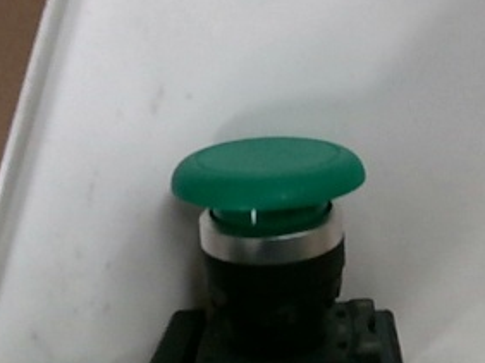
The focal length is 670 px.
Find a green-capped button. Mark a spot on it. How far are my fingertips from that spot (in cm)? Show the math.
Where the fingertips would meet: pixel (281, 344), depth ≈ 16.4 cm
Green-capped button: pixel (262, 178), depth ≈ 12.6 cm
Forward = object depth - fingertip depth = 12.6 - 16.4 = -3.8 cm
Right of the fingertips ≈ -0.1 cm
Down from the fingertips ≈ -4.5 cm
Distance = sqrt(forward^2 + right^2 + down^2) = sqrt((-3.8)^2 + (-0.1)^2 + (-4.5)^2) = 5.9 cm
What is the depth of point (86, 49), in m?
0.153
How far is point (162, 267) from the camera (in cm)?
16.2
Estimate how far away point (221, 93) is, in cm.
15.7
